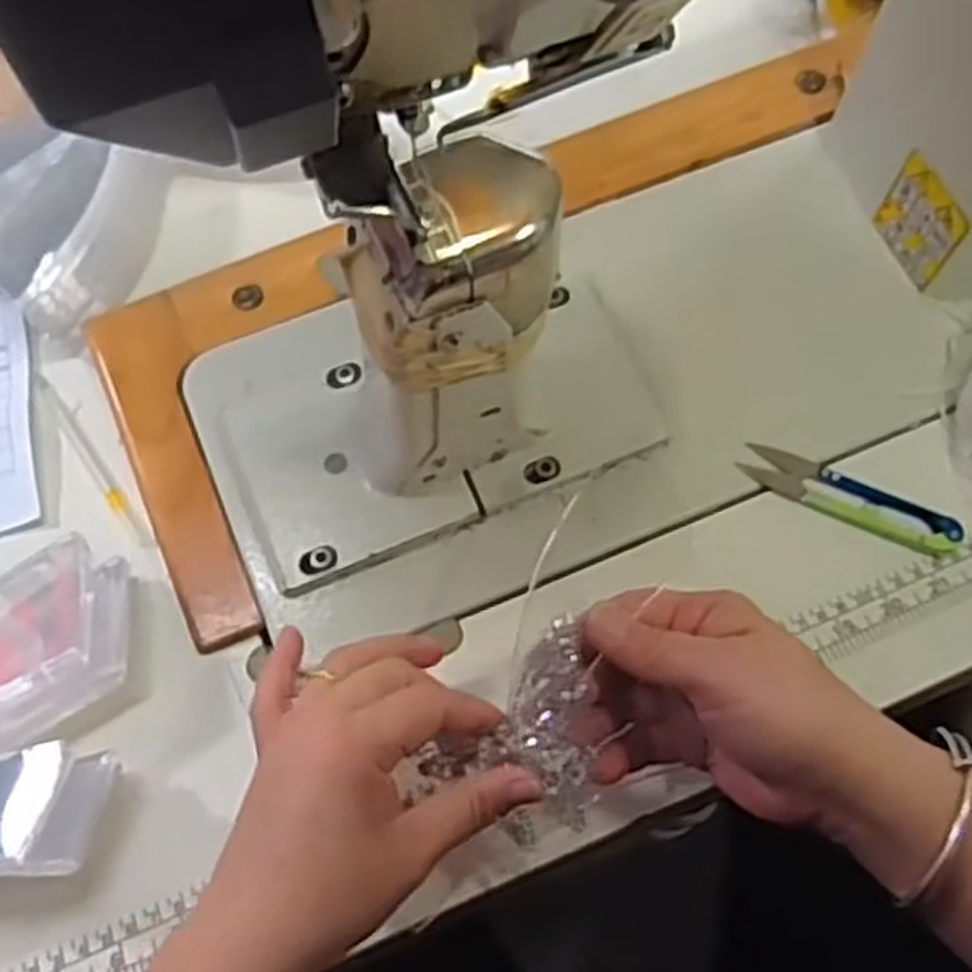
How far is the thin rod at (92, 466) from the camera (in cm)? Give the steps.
Endpoints: (35, 371), (149, 547)
Actual size ≈ 10.8 cm
Size in pixels = sqrt((149 - 35)^2 + (547 - 371)^2) = 210 px
Focal length ≈ 1030 px
Depth = focal length * actual size / size in pixels = 1030 * 10.8 / 210 = 53.0 cm
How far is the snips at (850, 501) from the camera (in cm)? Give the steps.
Endpoints: (737, 462), (957, 552)
Actual size ≈ 11.3 cm
Size in pixels = sqrt((957 - 737)^2 + (552 - 462)^2) = 238 px
Depth = focal length * actual size / size in pixels = 1030 * 11.3 / 238 = 48.9 cm
